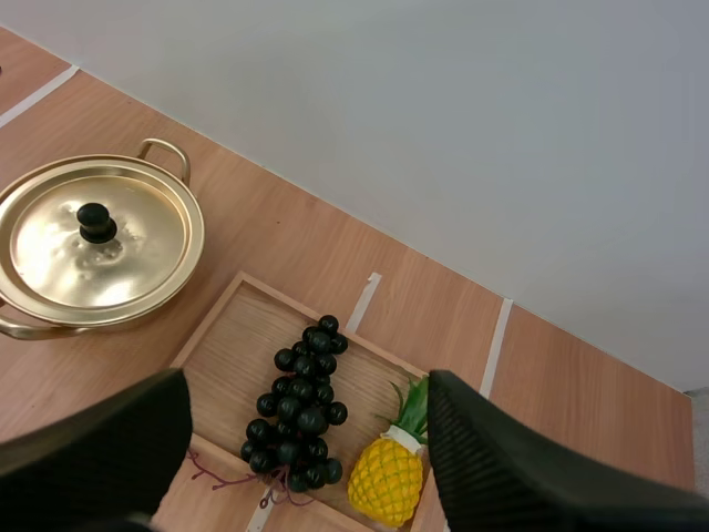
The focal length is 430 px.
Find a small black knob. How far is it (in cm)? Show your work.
Location: (96, 229)
Opposite edges: (85, 204), (104, 242)
Span in pixels = sqrt((104 - 85)**2 + (242 - 204)**2) = 42 px
Physical span ~ 3.3 cm
Distance from the camera = focal length * physical span / span in pixels = 430 * 3.3 / 42 = 33.8 cm
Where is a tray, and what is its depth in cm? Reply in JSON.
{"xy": [255, 320], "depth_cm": 43.4}
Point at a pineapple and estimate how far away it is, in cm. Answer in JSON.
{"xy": [384, 482], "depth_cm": 34.3}
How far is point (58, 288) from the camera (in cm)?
34.0
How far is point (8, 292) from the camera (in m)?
0.327
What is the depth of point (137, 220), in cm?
38.3
